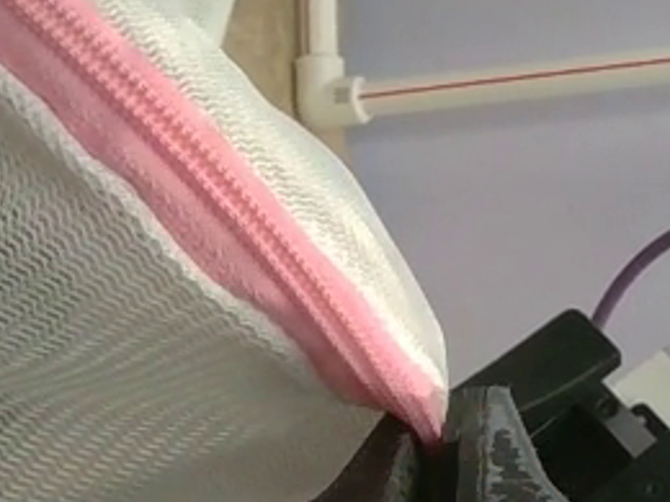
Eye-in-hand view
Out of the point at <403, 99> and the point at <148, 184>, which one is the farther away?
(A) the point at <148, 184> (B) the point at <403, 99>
B
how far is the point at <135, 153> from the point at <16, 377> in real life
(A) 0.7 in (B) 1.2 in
B
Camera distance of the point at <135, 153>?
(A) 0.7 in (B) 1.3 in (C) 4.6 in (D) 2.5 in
C
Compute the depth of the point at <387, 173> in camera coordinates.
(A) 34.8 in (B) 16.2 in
A
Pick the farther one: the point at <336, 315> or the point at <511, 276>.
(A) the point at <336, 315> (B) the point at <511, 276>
B
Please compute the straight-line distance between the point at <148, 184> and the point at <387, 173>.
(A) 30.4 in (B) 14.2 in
A
